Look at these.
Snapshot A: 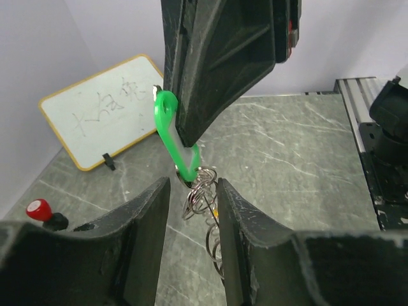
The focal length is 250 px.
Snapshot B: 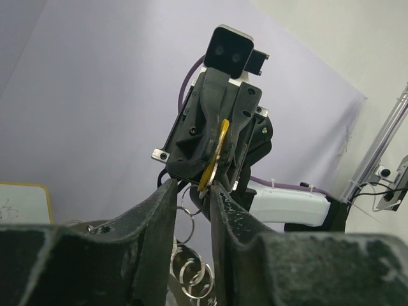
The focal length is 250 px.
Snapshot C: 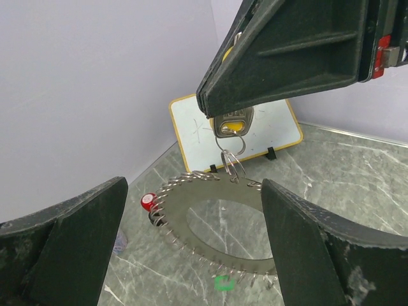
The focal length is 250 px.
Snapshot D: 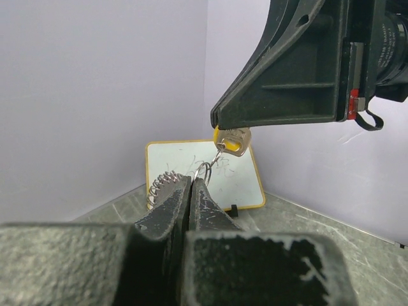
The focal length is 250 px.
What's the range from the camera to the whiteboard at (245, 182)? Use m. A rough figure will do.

Approx. 0.67m.

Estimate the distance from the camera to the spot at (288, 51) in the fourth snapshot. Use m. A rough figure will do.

Approx. 0.16m.

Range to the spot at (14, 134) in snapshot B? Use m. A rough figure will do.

Approx. 0.66m.

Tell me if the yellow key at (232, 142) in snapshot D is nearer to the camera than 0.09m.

No.

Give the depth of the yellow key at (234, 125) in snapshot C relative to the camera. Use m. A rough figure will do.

Approx. 0.14m.

